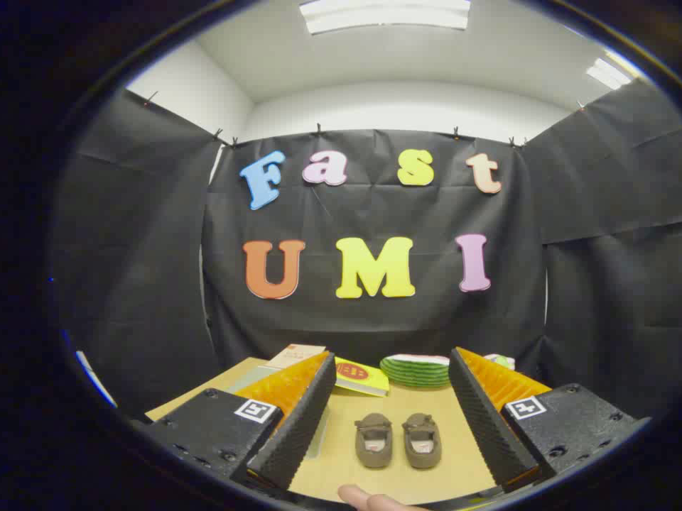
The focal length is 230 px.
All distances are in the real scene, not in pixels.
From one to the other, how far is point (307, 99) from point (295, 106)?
0.436 ft

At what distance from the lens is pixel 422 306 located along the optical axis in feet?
3.253

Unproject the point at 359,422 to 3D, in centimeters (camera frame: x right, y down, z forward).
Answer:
(1.6, 47.1, 43.4)

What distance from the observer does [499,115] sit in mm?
1179

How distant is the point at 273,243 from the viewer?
1177mm

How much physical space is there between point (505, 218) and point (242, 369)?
1551 mm

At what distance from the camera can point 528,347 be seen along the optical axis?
837 mm

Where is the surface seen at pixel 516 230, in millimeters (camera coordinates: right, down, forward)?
(914, -169, 970)

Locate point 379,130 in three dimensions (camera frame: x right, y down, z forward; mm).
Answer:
(188, -890, 1233)

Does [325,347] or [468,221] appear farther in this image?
[468,221]

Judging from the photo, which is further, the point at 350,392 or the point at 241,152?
the point at 241,152

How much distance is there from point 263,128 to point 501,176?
1.719 metres

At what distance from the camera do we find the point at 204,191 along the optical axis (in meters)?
1.222

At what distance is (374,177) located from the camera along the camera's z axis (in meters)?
1.188

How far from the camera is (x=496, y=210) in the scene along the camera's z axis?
1.008 metres

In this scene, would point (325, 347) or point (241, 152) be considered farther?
point (241, 152)

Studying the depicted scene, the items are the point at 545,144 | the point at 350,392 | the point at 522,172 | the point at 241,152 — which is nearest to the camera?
the point at 350,392

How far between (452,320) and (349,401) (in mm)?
637

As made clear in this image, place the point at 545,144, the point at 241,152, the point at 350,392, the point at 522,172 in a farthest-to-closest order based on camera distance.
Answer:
the point at 241,152 > the point at 522,172 > the point at 545,144 > the point at 350,392

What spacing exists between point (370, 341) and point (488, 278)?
671 mm

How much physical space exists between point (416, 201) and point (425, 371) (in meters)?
0.911

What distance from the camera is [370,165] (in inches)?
47.31

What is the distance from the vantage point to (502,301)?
0.931 meters
